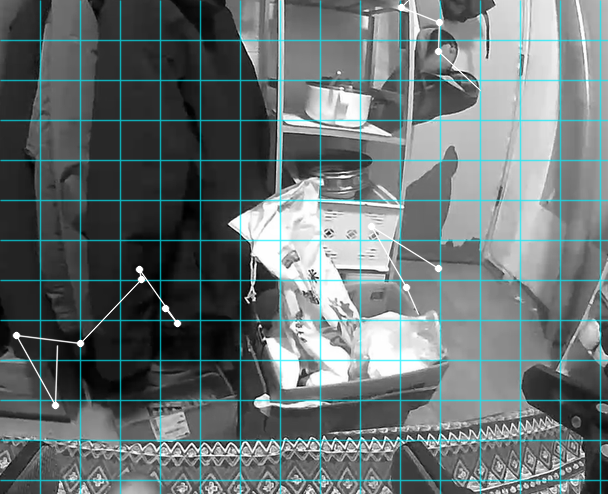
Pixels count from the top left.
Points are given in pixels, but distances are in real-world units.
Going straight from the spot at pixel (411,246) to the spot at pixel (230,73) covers 1.41 m.
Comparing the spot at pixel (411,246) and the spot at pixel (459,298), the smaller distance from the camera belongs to the spot at pixel (459,298).
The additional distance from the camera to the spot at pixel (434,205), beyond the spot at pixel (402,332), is 1.13 m.
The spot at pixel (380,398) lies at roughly 0.68 m from the camera.
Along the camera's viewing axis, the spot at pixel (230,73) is 0.76 m out.
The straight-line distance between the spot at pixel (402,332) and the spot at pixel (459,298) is 1.07 m.
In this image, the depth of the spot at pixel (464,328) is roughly 1.48 m.
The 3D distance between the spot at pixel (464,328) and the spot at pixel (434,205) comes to 0.64 m.
